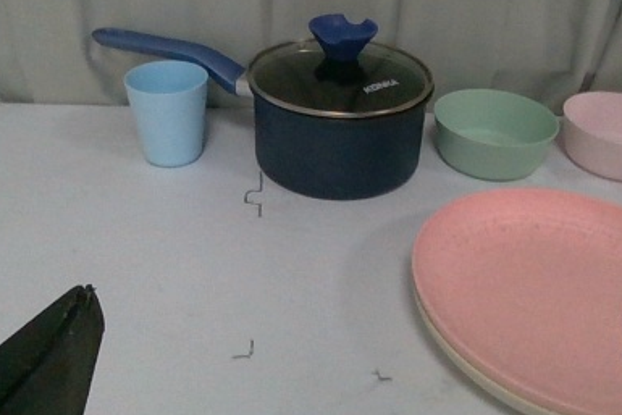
the pink plate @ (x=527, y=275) lateral displacement from the fingertips: right 16 cm
camera depth of the pink plate: 47 cm
